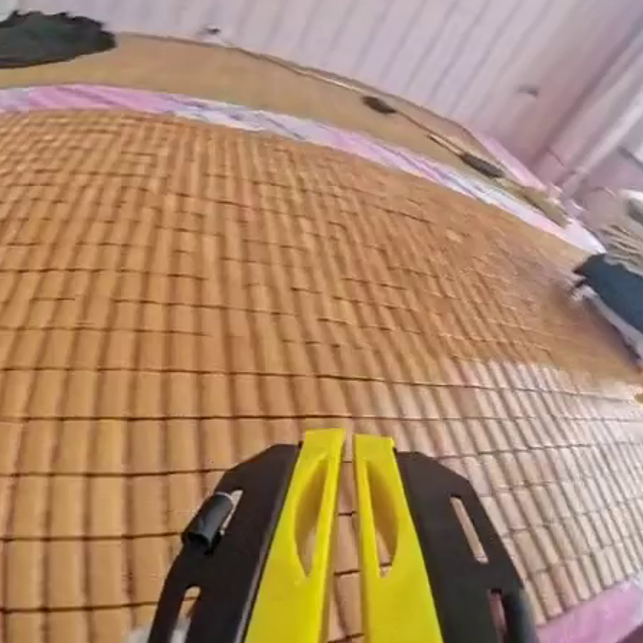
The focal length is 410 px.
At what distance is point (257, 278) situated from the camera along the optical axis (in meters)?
0.442

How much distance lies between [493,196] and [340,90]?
30.09 inches

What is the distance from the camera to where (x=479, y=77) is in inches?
74.83

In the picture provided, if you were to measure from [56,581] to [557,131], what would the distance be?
9.233ft

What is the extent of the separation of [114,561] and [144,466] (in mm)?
68

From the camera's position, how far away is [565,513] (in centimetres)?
34.2

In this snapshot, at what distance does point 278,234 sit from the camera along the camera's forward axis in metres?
0.525

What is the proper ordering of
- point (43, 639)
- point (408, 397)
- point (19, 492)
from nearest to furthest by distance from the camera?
1. point (43, 639)
2. point (19, 492)
3. point (408, 397)

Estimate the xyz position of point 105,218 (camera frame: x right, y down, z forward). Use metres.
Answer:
(-0.248, -0.130, 0.445)

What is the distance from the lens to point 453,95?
6.454 ft

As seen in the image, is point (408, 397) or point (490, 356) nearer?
point (408, 397)

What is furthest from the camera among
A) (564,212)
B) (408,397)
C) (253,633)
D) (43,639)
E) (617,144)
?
(617,144)

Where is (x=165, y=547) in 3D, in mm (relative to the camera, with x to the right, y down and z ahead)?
(-101, 133, 215)

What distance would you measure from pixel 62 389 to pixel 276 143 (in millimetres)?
660

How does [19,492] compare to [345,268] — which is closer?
[19,492]

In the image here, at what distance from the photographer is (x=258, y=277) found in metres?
0.445

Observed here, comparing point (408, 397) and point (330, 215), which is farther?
point (330, 215)

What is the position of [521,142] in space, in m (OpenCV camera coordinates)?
(1.132, -1.128, 2.184)

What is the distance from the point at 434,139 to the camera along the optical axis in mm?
1375

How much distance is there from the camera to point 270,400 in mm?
329

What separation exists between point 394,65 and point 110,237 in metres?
1.924

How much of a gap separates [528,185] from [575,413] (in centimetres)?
119.9

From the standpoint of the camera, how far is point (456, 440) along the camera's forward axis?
0.365 meters
